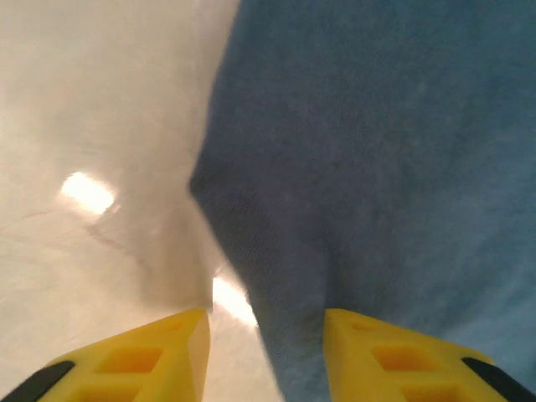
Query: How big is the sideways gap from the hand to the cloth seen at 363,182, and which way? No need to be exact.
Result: 1 in right.
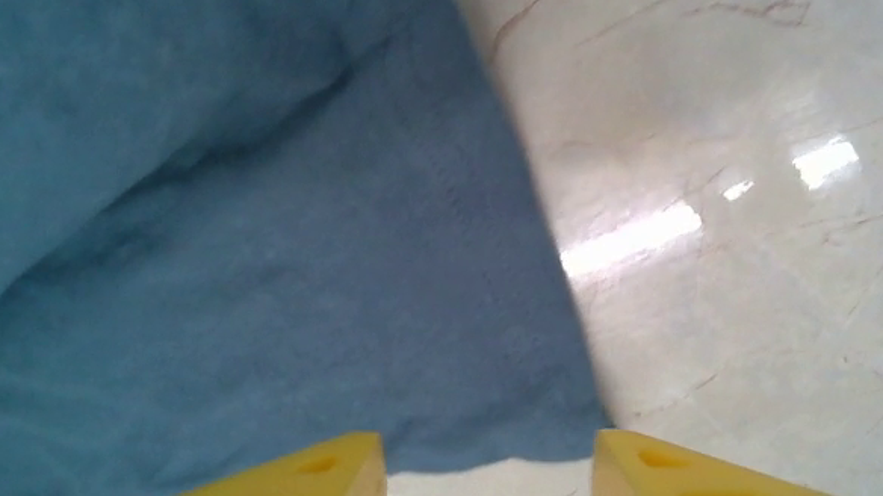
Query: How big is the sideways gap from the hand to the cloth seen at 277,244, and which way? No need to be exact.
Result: 2 in left.
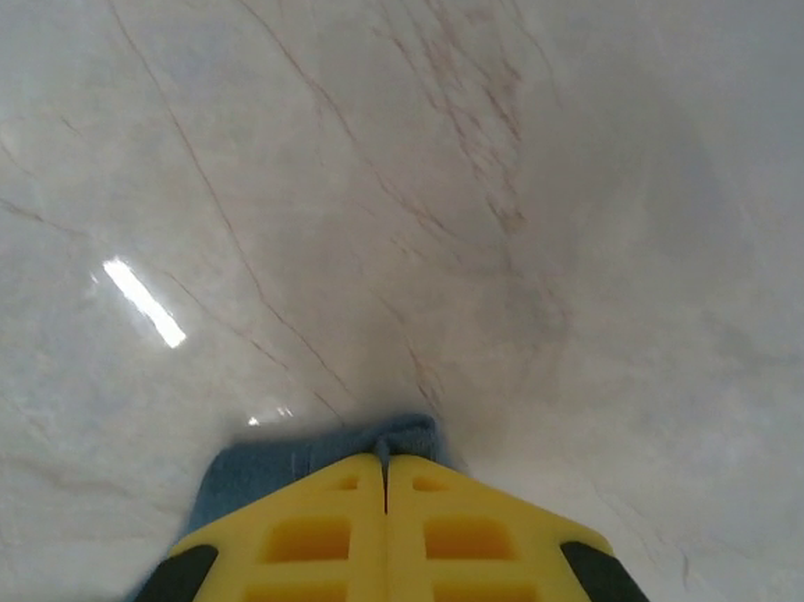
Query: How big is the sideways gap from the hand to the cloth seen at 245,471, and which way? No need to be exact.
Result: 1 in left.
